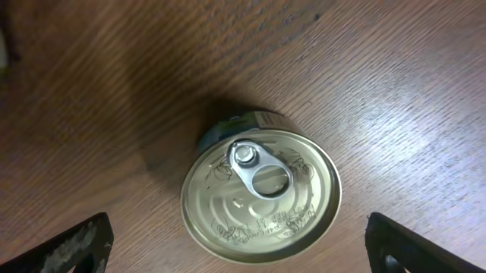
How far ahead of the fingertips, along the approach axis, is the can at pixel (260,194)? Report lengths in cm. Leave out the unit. 2.3
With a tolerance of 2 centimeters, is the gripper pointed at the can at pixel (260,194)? yes
